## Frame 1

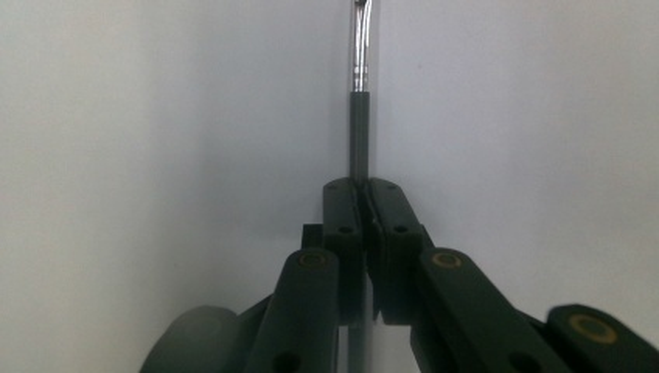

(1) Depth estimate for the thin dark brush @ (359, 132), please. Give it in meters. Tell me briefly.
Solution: 0.105 metres.
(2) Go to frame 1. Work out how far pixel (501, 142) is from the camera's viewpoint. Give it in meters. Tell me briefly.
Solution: Pixel (501, 142) sits about 0.104 metres away.
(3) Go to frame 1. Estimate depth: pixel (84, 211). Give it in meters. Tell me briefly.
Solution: The depth is 0.115 metres.
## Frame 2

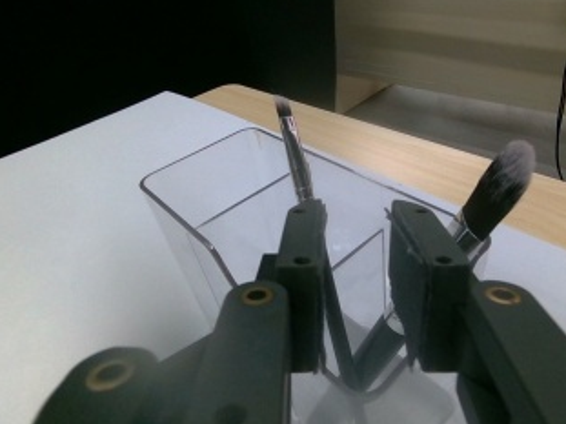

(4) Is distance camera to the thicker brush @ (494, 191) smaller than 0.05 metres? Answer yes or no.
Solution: No
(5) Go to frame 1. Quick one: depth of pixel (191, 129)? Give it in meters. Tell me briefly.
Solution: Its depth is about 0.109 metres.
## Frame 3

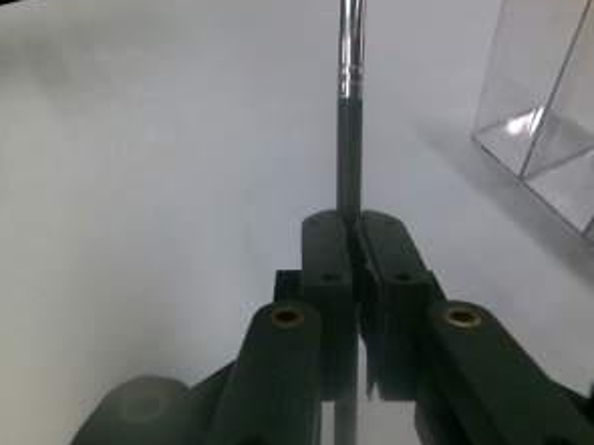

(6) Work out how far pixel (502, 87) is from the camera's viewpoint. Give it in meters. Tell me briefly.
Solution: It's roughly 0.205 metres from the lens.
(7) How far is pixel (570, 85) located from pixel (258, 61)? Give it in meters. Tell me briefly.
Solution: Roughly 0.214 metres.
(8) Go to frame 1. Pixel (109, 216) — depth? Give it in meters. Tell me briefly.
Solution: Maybe 0.115 metres.
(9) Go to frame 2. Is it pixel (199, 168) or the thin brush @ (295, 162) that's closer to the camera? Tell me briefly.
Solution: The thin brush @ (295, 162) is nearer the lens.
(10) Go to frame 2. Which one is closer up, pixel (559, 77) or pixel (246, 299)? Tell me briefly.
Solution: Pixel (246, 299) is closest.
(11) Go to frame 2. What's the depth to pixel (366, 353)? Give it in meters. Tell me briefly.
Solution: The camera is 0.131 metres from pixel (366, 353).
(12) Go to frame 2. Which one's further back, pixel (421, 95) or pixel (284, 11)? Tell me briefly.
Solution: Pixel (421, 95) is deeper.
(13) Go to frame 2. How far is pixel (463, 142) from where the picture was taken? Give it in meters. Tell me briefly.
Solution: The camera is 1.576 metres from pixel (463, 142).
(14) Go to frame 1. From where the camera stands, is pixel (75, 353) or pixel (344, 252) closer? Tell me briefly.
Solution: Pixel (344, 252) is closer.
